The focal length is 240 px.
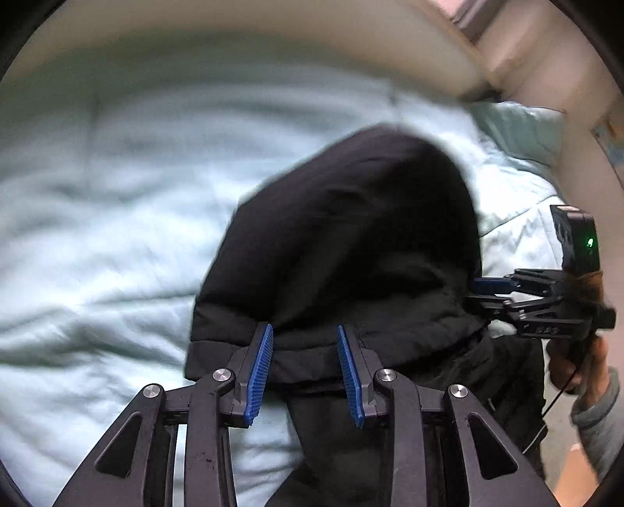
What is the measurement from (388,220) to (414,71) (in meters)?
0.473

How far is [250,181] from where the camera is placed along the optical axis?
6.26 inches

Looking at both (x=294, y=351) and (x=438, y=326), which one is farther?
(x=438, y=326)

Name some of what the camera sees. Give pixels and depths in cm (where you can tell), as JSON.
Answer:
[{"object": "mint pillow", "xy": [519, 129]}, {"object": "black hooded garment", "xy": [351, 242], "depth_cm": 12.4}, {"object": "cream headboard", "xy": [260, 16]}, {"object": "pale mint quilted comforter", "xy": [117, 242], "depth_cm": 11.0}]

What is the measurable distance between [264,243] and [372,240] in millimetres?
60

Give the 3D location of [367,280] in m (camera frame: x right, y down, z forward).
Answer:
(0.036, 0.009, 0.142)

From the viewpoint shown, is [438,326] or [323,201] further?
[438,326]

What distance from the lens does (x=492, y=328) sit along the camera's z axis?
0.226 metres

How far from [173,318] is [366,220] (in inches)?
4.56

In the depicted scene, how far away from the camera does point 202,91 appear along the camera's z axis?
0.164 m

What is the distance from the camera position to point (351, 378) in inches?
3.16

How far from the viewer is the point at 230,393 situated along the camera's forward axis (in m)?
0.071

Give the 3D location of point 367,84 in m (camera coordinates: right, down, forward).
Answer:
(0.086, -0.261, 0.268)

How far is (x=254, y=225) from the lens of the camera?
12.0 cm

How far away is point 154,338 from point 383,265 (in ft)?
0.455

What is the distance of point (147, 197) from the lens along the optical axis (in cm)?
12.7

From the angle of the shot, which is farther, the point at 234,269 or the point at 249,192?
the point at 249,192

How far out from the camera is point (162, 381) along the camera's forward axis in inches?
3.85
